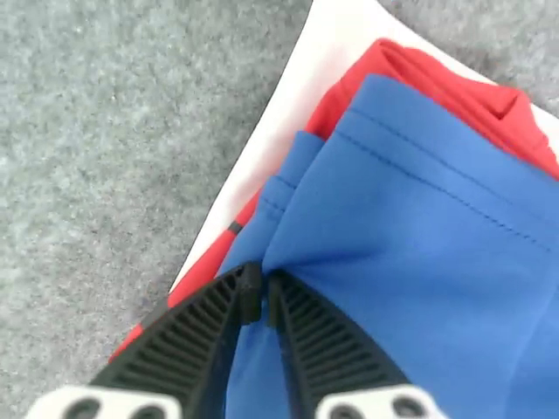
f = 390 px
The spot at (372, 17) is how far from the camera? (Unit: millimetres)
153mm

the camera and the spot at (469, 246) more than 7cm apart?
Yep

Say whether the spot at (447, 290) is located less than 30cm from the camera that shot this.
Yep

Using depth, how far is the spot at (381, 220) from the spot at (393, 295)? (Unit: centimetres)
2.9cm

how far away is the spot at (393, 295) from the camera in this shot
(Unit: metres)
0.140m

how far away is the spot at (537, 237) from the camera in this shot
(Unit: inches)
5.5in

